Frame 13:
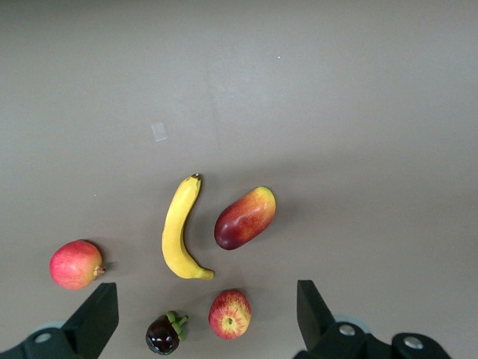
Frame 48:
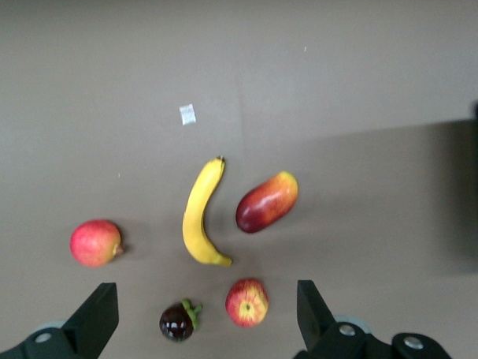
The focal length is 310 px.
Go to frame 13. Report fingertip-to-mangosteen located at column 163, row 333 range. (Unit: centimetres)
43.5 cm.
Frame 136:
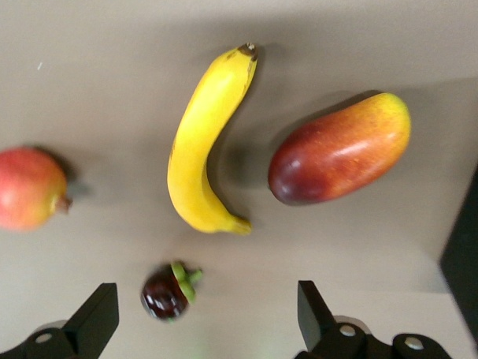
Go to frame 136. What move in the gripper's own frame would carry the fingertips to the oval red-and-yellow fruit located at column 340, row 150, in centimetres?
Right 9.2 cm, up 7.3 cm and forward 6.5 cm.
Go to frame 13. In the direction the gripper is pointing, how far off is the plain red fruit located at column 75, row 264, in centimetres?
31.6 cm.
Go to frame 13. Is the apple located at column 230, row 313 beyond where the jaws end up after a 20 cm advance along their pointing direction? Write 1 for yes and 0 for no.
1
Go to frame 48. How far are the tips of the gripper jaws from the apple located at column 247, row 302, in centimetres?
35.8 cm.
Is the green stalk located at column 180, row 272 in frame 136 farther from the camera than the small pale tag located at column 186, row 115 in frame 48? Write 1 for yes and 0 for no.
0
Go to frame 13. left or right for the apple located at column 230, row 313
Right.
